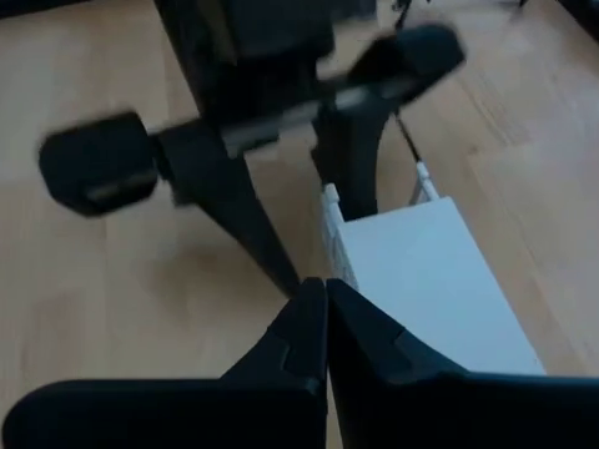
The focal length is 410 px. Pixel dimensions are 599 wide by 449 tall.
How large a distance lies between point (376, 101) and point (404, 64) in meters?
0.02

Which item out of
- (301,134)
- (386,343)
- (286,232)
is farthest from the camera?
(301,134)

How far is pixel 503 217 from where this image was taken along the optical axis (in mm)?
223

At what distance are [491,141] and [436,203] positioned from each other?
0.359ft

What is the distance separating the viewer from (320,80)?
0.18m

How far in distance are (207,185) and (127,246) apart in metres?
0.09

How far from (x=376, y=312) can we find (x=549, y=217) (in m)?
0.18

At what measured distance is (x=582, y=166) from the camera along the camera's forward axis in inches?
9.32

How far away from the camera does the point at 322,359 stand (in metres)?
0.07

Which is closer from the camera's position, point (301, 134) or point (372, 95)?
point (372, 95)

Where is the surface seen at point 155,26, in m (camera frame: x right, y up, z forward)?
(-0.117, 0.160, 0.327)

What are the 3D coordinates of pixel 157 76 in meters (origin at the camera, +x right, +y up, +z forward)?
(-0.104, 0.108, 0.296)

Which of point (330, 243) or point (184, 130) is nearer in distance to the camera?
point (184, 130)

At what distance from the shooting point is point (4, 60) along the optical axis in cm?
31.7

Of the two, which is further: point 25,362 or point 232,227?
point 25,362

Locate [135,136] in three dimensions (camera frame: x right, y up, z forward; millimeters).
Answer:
(-63, 33, 154)

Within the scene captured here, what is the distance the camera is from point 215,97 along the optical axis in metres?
0.17

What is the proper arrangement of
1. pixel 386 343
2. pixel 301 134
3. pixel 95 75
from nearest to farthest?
pixel 386 343 < pixel 301 134 < pixel 95 75

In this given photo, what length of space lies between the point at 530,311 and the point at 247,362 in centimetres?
17.9

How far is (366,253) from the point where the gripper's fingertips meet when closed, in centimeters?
5.3

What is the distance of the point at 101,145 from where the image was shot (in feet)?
0.50

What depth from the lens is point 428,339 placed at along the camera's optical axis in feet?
0.46

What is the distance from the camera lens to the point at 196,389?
36 millimetres

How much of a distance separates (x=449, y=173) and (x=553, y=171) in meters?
0.06

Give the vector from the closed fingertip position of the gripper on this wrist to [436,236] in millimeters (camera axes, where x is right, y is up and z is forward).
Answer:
(45, 15, 50)

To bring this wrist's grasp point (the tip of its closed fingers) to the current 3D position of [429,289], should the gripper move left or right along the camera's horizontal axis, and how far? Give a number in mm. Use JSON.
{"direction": "right", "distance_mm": 39}

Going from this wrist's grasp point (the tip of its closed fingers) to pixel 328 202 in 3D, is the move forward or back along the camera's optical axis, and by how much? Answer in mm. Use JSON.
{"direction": "forward", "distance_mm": 72}
